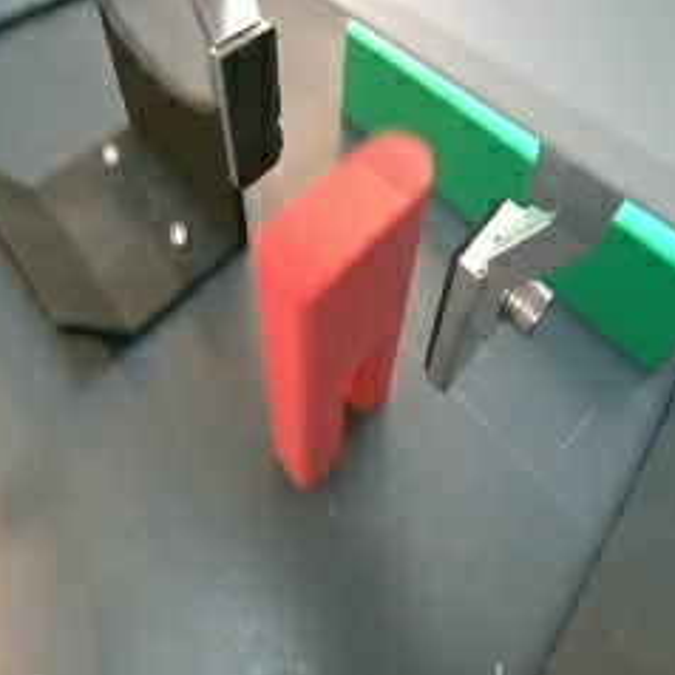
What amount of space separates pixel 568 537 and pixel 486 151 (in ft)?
0.503

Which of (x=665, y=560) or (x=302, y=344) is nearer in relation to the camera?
(x=302, y=344)

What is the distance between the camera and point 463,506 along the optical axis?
19.8cm

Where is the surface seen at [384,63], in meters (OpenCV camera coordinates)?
(0.029, -0.127, 0.273)

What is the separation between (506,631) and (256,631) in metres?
0.098

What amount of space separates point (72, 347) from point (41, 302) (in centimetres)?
3.8

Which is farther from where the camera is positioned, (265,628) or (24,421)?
(24,421)

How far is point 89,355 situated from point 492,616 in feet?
0.683

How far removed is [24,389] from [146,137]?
0.141 m

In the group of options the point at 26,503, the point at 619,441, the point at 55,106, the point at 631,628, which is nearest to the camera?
the point at 631,628

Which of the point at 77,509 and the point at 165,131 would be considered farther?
the point at 165,131

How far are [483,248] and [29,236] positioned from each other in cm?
22.3

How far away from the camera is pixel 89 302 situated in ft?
0.698

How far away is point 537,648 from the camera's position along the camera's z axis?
17.4cm

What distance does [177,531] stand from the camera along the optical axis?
185 mm

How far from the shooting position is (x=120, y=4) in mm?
383

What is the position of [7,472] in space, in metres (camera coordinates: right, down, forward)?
(-0.149, 0.046, 0.192)

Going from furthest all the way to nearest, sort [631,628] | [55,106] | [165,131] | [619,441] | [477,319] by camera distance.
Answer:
[55,106] → [165,131] → [619,441] → [631,628] → [477,319]

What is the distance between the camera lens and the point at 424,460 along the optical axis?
0.206 meters

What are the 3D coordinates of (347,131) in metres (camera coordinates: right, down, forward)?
(0.007, -0.110, 0.314)

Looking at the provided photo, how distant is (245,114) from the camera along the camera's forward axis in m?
0.144

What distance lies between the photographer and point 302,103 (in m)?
0.328

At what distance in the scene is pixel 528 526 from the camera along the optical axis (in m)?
0.195
